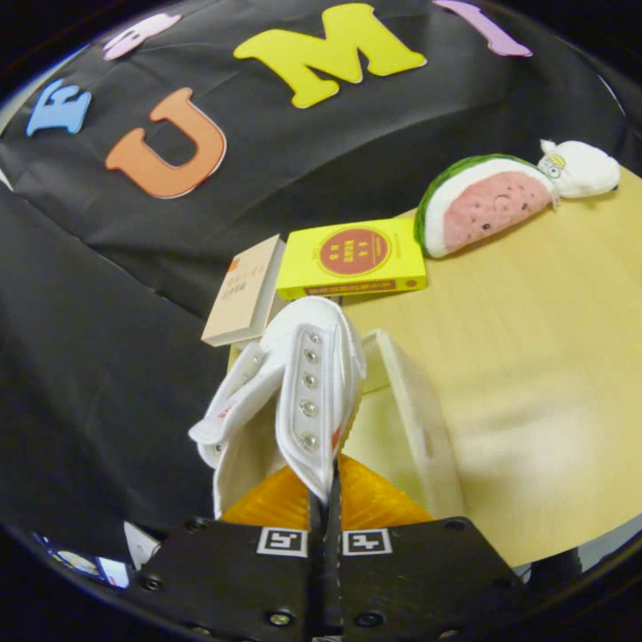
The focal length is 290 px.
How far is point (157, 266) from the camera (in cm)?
78.2
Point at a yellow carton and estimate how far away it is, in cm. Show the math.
Position in the image: (351, 257)
Endpoints: (281, 264), (421, 252)
Size in pixels = √((421 − 281)² + (264 − 252)²) = 141 px
Actual size ≈ 25.9 cm
Depth = focal length × actual size / size in pixels = 290 × 25.9 / 141 = 53.3 cm
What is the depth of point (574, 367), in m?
0.271
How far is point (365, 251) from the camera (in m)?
0.500
